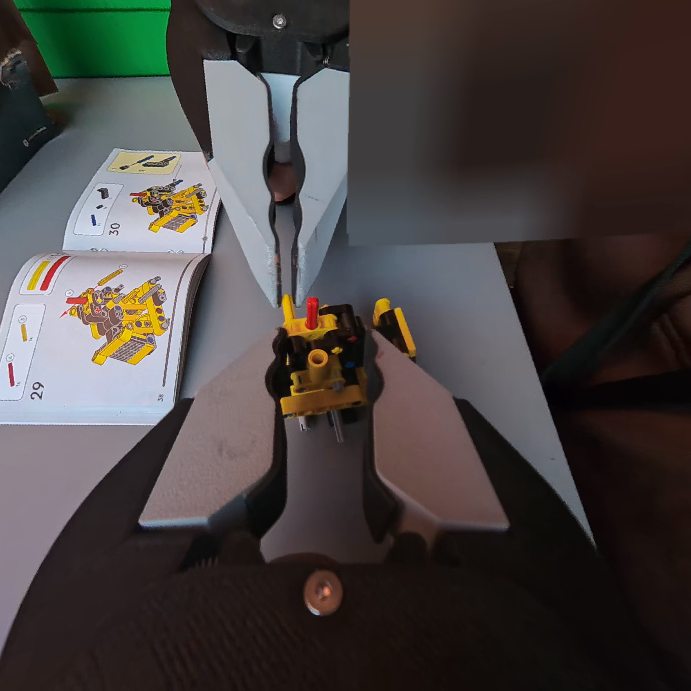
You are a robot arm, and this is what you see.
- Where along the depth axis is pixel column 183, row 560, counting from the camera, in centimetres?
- Close to 5.4 centimetres.
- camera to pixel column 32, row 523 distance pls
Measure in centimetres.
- Depth: 13.6 centimetres.
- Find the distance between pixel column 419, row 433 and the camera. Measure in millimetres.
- Maybe 83 millimetres.
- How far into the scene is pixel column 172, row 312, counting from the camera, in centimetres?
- Around 18.0 centimetres.
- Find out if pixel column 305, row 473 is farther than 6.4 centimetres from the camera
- Yes
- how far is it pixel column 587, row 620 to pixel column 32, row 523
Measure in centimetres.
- ~20.2 centimetres
